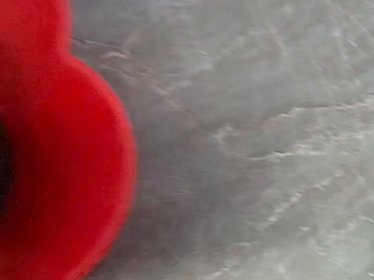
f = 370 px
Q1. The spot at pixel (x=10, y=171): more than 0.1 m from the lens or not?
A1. yes

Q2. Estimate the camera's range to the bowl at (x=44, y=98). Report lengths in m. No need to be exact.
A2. 0.20 m

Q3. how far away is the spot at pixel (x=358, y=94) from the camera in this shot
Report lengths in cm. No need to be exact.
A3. 21 cm

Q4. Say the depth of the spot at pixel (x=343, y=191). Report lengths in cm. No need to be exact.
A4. 20 cm

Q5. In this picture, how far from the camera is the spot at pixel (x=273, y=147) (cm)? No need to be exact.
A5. 21 cm

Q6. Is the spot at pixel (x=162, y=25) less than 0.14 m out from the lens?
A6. no

